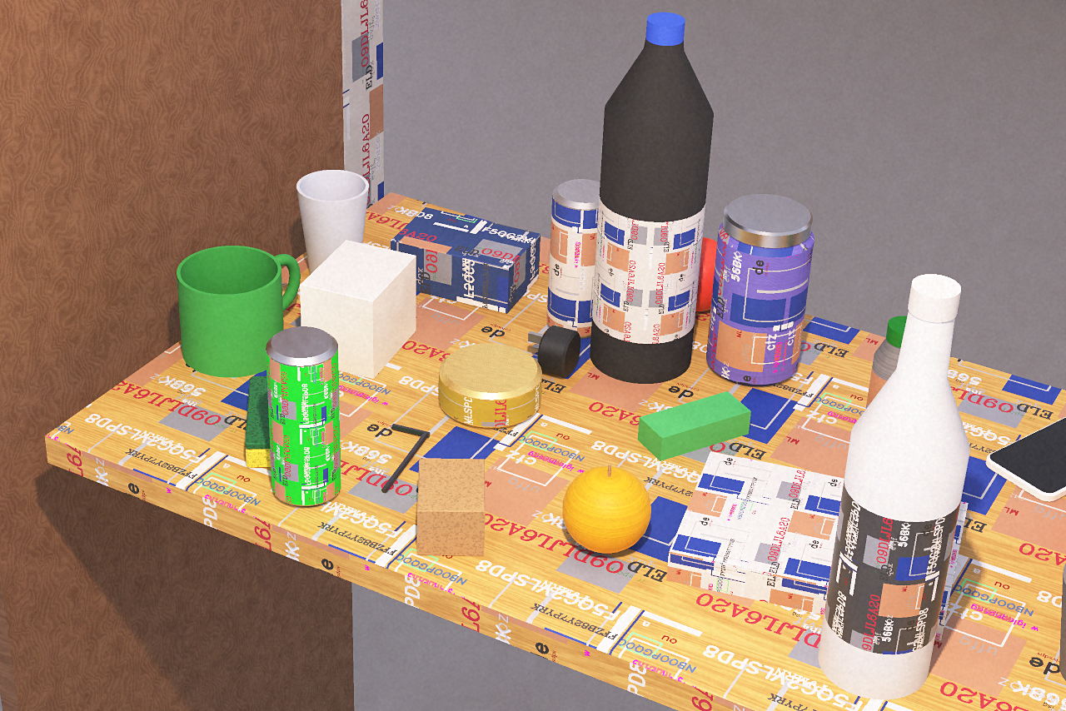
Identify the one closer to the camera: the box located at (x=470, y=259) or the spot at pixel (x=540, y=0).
I'd say the box located at (x=470, y=259).
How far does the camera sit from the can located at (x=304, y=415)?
141 cm.
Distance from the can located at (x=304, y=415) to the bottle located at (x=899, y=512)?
~45 cm
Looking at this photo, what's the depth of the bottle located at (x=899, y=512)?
Close to 121 cm.
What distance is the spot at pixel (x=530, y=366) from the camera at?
Looks like 157 cm.
